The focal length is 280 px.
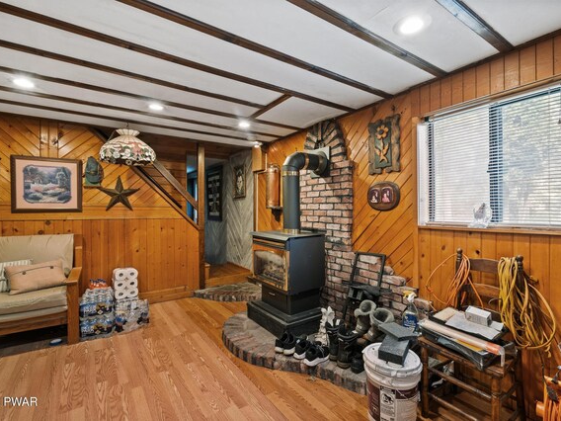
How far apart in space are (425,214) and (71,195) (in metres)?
3.95

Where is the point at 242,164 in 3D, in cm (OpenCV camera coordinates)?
(-69, -83, 511)

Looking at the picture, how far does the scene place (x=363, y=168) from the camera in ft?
9.67

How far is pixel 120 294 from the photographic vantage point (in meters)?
3.44

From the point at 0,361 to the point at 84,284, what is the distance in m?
1.15

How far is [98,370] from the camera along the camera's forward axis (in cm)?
233

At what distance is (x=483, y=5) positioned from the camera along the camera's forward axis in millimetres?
1466

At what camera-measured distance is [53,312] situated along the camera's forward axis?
2674 millimetres

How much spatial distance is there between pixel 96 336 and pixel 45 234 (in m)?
1.39

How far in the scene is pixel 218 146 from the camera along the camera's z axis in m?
4.84

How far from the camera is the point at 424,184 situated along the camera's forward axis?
7.99 ft

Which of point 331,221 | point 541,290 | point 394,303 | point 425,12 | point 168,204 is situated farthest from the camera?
point 168,204

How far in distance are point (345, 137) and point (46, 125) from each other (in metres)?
3.50

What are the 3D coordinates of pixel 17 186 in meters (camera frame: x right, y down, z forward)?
(-2.99, -0.27, 3.19)

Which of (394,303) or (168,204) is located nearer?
(394,303)

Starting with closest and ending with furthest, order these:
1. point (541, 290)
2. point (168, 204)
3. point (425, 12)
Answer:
point (425, 12) → point (541, 290) → point (168, 204)

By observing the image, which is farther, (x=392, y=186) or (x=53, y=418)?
(x=392, y=186)

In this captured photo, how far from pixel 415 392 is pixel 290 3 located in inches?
89.9

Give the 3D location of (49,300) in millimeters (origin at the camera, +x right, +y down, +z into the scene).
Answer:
(-2171, 851, 2645)

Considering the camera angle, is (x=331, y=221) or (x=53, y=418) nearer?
(x=53, y=418)

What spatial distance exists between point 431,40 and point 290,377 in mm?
2593

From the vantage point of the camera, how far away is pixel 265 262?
312 centimetres

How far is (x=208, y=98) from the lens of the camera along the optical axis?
2.68 metres
